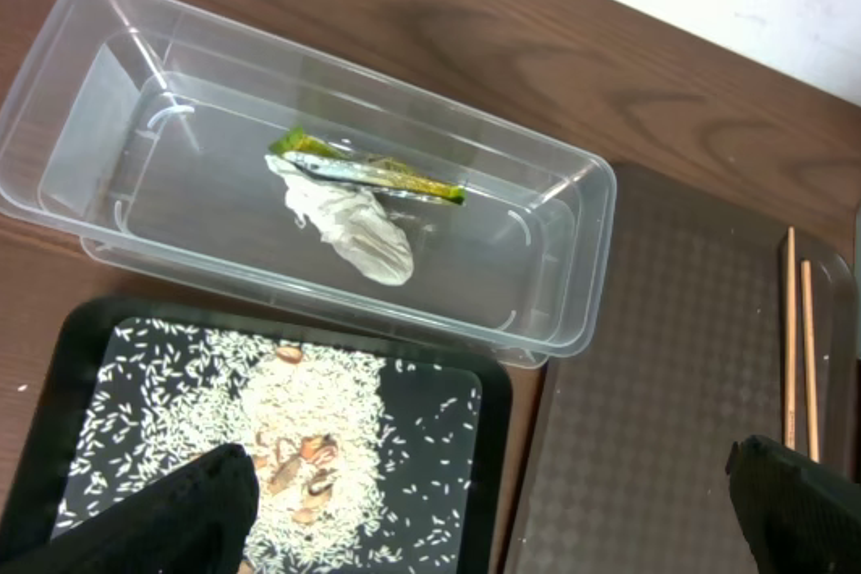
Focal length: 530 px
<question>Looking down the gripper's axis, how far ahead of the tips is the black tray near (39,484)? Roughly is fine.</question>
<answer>approx. 15 cm</answer>
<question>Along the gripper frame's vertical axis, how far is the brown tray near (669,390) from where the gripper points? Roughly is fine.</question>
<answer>down: 20 cm</answer>
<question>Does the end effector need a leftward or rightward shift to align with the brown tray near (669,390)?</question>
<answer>right</answer>
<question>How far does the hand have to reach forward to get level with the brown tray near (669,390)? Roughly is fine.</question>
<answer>approx. 28 cm</answer>
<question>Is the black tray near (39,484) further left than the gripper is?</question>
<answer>yes</answer>
